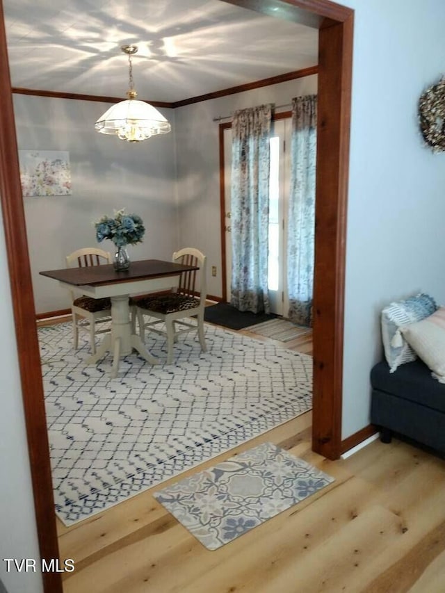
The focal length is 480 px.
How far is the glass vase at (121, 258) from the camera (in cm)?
391.6
